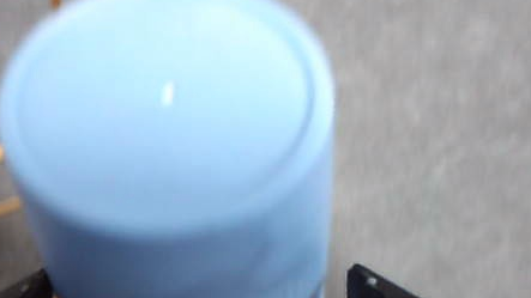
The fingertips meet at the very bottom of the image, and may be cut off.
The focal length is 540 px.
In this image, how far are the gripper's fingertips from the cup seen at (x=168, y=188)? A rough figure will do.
roughly 5 centimeters
